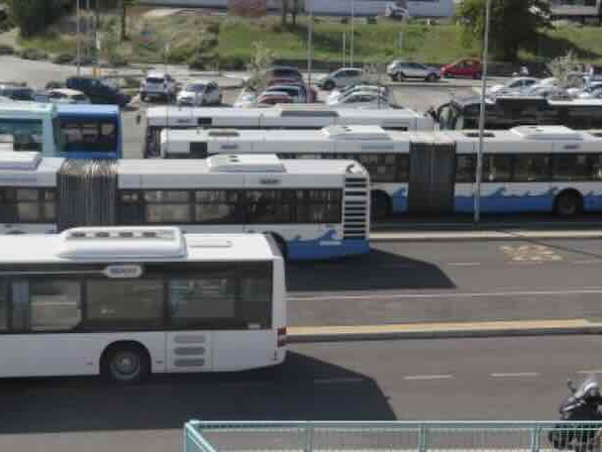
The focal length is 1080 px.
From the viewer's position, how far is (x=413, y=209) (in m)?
33.5

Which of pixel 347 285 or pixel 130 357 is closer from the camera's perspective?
pixel 130 357

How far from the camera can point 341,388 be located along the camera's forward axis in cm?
1926

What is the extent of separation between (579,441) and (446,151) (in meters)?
18.6

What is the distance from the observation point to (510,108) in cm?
3991

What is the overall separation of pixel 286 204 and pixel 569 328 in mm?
7772

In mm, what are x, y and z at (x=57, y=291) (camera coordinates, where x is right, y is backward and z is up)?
(-4200, -18854, -1133)

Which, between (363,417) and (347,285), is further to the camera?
(347,285)

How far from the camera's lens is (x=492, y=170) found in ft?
108

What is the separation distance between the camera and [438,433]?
14623mm

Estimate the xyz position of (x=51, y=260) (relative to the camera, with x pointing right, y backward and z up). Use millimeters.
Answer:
(-4278, -18724, -582)

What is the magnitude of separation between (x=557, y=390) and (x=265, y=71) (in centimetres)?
4285

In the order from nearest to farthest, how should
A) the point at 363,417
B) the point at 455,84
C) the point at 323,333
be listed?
the point at 363,417 → the point at 323,333 → the point at 455,84

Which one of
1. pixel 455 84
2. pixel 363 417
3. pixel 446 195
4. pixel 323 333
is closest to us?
pixel 363 417

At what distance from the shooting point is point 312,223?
27.0 meters

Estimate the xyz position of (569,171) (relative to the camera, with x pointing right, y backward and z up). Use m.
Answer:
(8.36, -33.31, 1.68)

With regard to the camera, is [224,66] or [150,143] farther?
[224,66]

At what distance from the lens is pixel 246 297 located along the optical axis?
1926cm

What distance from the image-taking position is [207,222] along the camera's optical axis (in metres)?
26.4

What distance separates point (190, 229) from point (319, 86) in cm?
4044

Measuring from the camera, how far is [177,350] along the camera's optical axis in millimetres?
19376

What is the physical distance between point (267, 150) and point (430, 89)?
39959 millimetres

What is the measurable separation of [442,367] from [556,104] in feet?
72.2
